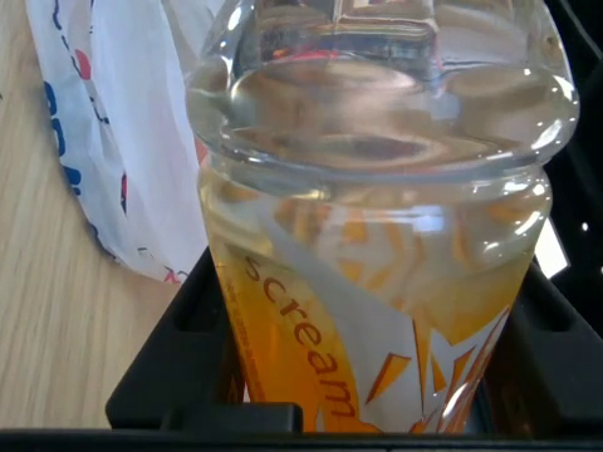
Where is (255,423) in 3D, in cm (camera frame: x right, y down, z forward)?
(-0.7, 2.9, 6.2)

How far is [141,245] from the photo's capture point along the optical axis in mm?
227

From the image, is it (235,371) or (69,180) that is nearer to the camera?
(235,371)

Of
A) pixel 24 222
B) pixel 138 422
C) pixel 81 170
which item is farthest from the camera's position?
pixel 81 170

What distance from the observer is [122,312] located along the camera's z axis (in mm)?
234

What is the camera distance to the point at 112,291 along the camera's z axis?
22.7cm

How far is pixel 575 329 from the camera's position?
7.5 cm

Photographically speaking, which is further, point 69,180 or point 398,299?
point 69,180

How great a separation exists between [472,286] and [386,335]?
18 mm

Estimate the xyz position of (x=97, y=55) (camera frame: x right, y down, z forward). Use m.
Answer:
(-0.094, -0.078, 0.196)

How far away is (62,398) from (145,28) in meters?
0.168

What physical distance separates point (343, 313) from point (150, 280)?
0.231 meters

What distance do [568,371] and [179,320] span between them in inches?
2.89

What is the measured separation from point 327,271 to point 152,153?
172 millimetres

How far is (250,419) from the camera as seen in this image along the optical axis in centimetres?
6.2

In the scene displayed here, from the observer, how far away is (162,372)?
7.4 centimetres

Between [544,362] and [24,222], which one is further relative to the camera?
[24,222]

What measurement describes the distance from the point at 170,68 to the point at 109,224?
0.084 m

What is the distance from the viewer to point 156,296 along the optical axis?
27.9cm

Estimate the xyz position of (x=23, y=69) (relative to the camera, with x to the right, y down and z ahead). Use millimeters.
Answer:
(-121, -68, 187)

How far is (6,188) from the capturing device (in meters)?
0.167

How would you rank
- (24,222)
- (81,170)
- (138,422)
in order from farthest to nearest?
(81,170)
(24,222)
(138,422)

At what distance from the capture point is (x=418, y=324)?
0.071 metres
